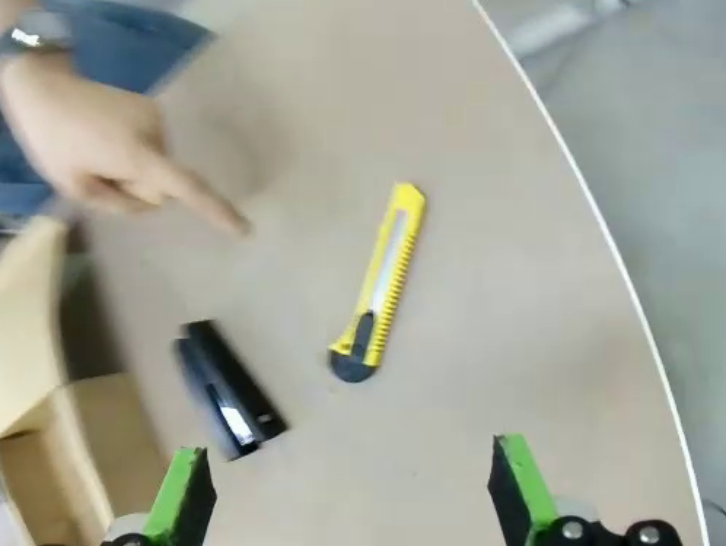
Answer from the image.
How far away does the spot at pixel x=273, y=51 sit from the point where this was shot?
Approximately 41.7 cm
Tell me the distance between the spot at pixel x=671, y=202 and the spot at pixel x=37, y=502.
Approximately 122.3 cm
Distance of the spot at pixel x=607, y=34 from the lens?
Approximately 100.4 cm
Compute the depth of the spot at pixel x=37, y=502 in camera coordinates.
Approximately 52.8 cm
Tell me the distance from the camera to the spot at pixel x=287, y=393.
Approximately 41.0 cm
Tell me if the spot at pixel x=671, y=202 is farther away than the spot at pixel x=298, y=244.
Yes
